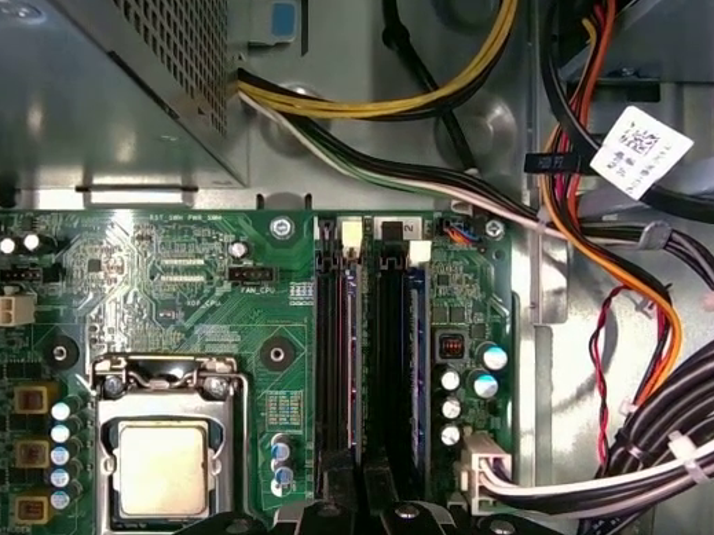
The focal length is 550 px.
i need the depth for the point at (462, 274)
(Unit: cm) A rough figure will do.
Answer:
19
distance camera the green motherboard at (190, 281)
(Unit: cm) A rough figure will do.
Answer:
18
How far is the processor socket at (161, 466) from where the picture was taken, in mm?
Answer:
178
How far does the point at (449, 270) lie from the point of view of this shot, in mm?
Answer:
189
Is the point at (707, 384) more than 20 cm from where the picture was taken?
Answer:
No
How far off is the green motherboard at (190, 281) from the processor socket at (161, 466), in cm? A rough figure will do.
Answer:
6
